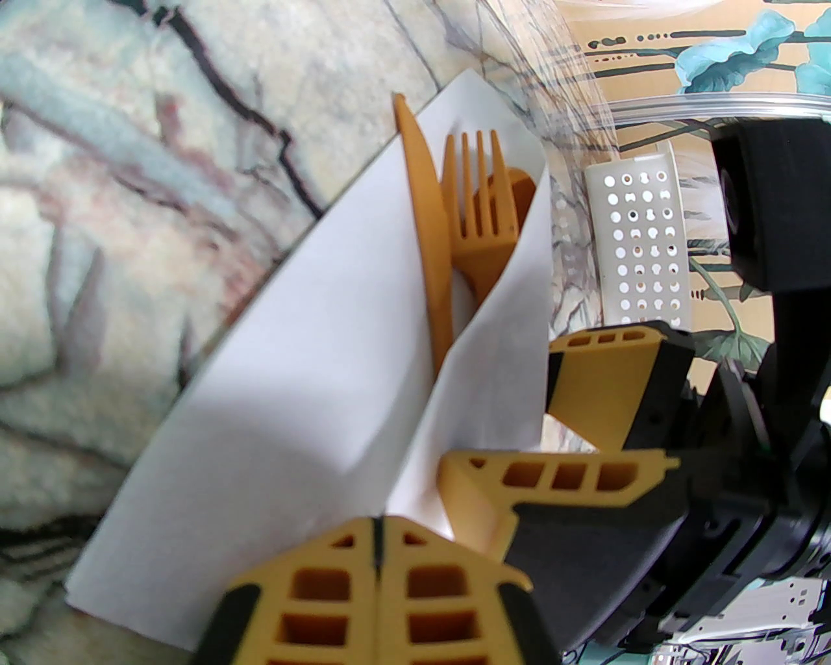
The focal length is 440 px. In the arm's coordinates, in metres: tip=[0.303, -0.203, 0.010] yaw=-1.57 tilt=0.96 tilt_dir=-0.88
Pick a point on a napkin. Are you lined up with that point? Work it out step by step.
Napkin: at (315, 421)
Where the gripper would land if lowered vertically: (347, 516)
Gap right in the image: about -0.009 m
Gap up in the image: about 0.024 m
Image right, in the arm's axes = (cos(yaw), sin(yaw)) = (cos(-1.57), sin(-1.57)) = (0.001, -1.000)
Image up, in the arm's axes = (-sin(yaw), cos(yaw)) = (1.000, 0.001)
Move = gap right * image right + gap up * image up = -0.009 * (0.001, -1.000) + 0.024 * (1.000, 0.001) = (0.024, 0.009) m
Goal = tip + move = (0.303, -0.203) + (0.024, 0.009) = (0.327, -0.194) m
Distance to move = sqrt(0.024^2 + 0.009^2) = 0.026 m
Lined up (within 0.02 m)? 0.026 >= 0.02, so no
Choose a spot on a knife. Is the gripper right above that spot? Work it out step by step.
Knife: at (425, 190)
Where the gripper would land if lowered vertically: (347, 516)
Gap right in the image: about 0.027 m
Gap up in the image: about 0.084 m
Image right, in the arm's axes = (cos(yaw), sin(yaw)) = (cos(-1.57), sin(-1.57)) = (0.001, -1.000)
Image up, in the arm's axes = (-sin(yaw), cos(yaw)) = (1.000, 0.001)
Move = gap right * image right + gap up * image up = 0.027 * (0.001, -1.000) + 0.084 * (1.000, 0.001) = (0.084, -0.027) m
Goal = tip + move = (0.303, -0.203) + (0.084, -0.027) = (0.387, -0.230) m
Distance to move = sqrt(0.084^2 + (-0.027)^2) = 0.088 m
Lined up (within 0.02 m)? 0.088 >= 0.02, so no
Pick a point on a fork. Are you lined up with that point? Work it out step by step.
Fork: at (483, 241)
Where the gripper would land if lowered vertically: (347, 516)
Gap right in the image: about 0.043 m
Gap up in the image: about 0.071 m
Image right, in the arm's axes = (cos(yaw), sin(yaw)) = (cos(-1.57), sin(-1.57)) = (0.001, -1.000)
Image up, in the arm's axes = (-sin(yaw), cos(yaw)) = (1.000, 0.001)
Move = gap right * image right + gap up * image up = 0.043 * (0.001, -1.000) + 0.071 * (1.000, 0.001) = (0.071, -0.043) m
Goal = tip + move = (0.303, -0.203) + (0.071, -0.043) = (0.374, -0.246) m
Distance to move = sqrt(0.071^2 + (-0.043)^2) = 0.083 m
Lined up (within 0.02 m)? 0.083 >= 0.02, so no
